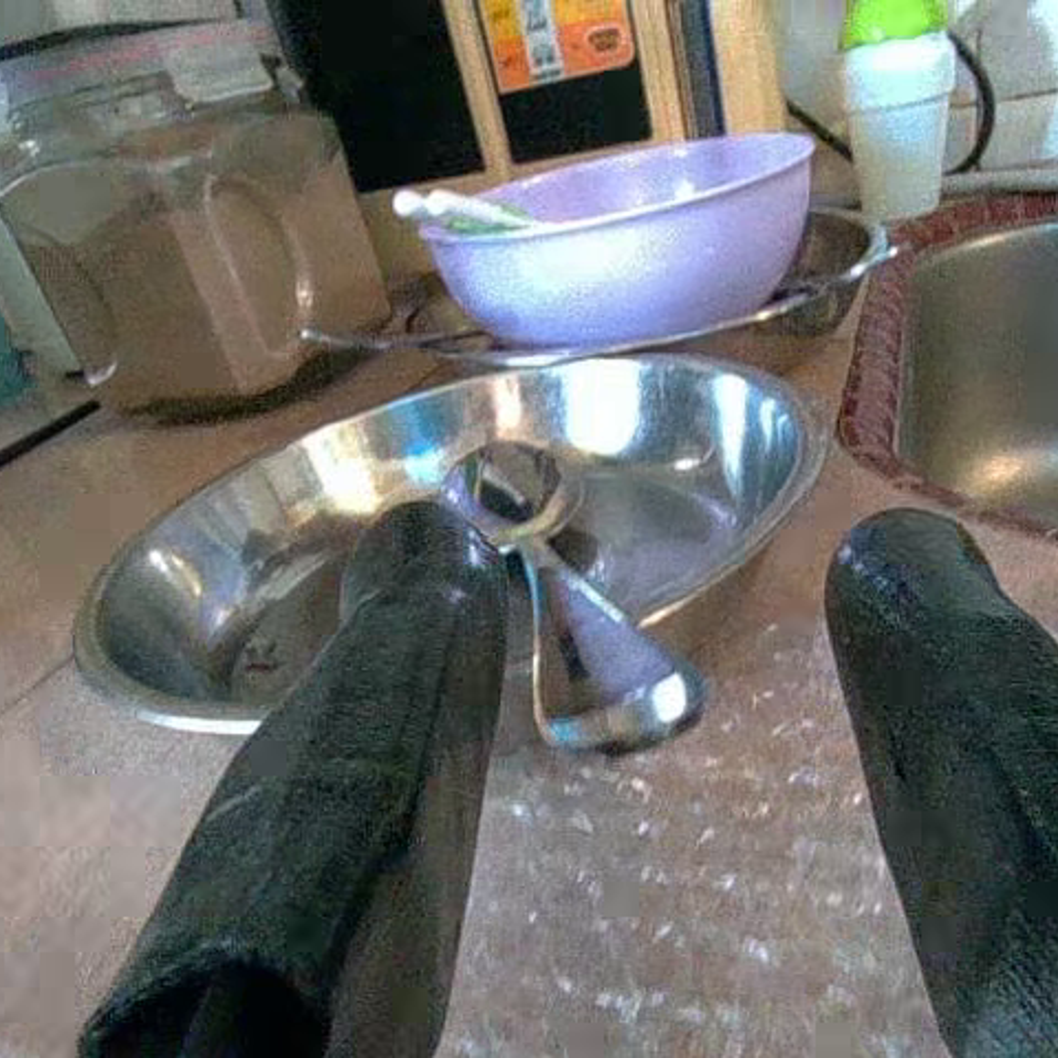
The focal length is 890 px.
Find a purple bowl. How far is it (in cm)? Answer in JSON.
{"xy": [627, 232], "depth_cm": 26.5}
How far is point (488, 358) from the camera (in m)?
0.272
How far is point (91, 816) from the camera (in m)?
0.173
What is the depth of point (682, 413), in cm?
23.5
